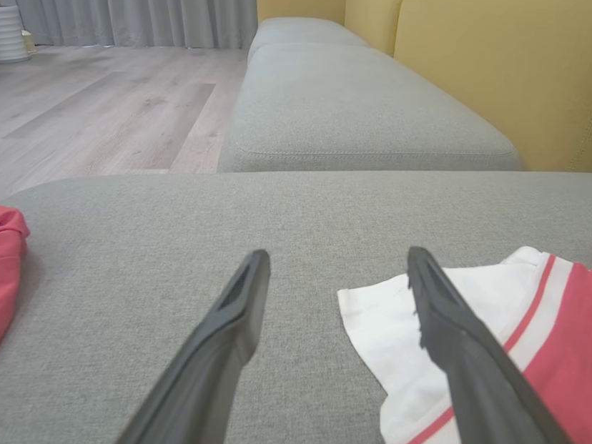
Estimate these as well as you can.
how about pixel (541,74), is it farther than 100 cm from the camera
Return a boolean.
false
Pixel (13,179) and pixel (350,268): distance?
136.1 cm
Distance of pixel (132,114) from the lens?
176.4 cm
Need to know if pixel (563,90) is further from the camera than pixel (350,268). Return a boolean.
true
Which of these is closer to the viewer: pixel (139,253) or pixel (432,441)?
pixel (432,441)
